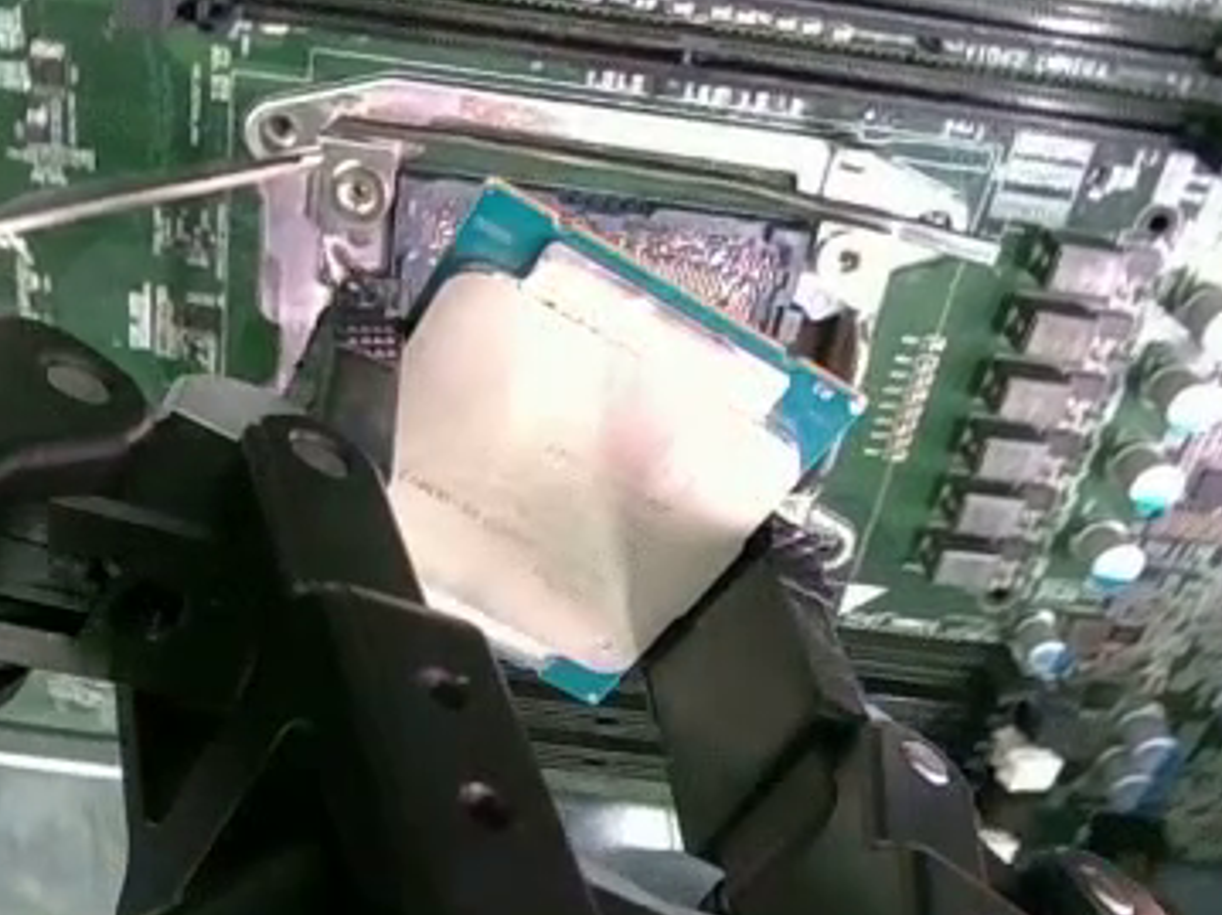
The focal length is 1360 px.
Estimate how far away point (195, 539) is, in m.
0.103
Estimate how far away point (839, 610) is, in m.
0.232
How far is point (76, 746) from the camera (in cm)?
25.5
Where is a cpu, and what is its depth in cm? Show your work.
Location: (600, 443)
Edges: (402, 357), (732, 554)
Apparent size = sqrt((732 - 402)**2 + (554 - 357)**2) = 384 px
Physical size ~ 4.1 cm
Distance = focal length * physical size / apparent size = 1360 * 4.1 / 384 = 14.5 cm
